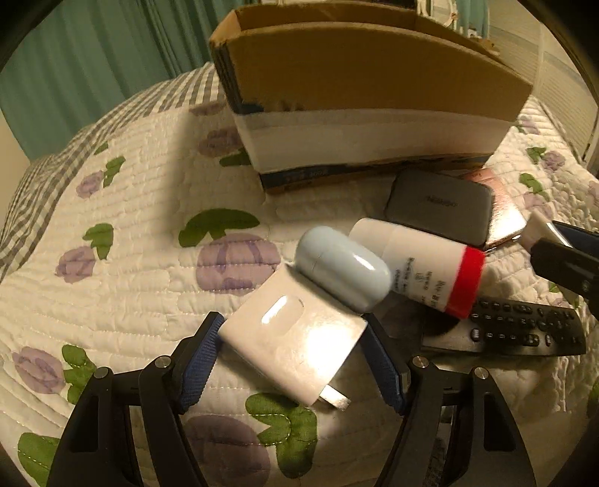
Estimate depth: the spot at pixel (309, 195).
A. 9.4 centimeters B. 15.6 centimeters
B
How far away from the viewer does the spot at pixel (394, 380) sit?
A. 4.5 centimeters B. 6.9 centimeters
B
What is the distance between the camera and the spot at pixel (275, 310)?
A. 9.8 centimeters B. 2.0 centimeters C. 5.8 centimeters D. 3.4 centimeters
A
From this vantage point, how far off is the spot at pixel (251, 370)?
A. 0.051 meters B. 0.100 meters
B
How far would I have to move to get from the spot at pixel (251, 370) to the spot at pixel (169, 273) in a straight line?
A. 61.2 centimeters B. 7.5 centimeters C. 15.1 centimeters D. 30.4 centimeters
B
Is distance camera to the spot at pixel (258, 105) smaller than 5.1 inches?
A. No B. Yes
B
